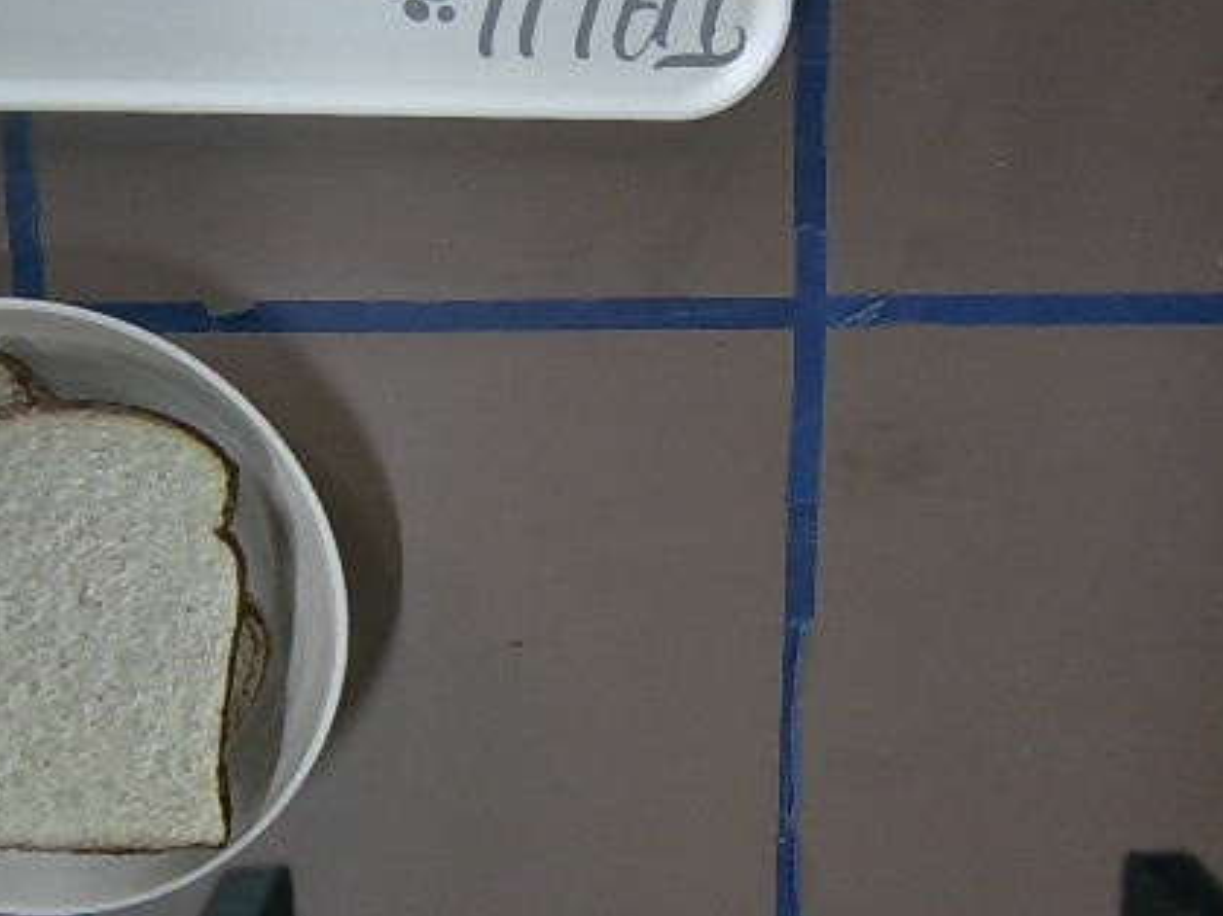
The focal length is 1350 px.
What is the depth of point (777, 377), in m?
0.43
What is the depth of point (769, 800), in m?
0.46
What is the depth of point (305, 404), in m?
0.43
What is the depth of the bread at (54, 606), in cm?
40.5
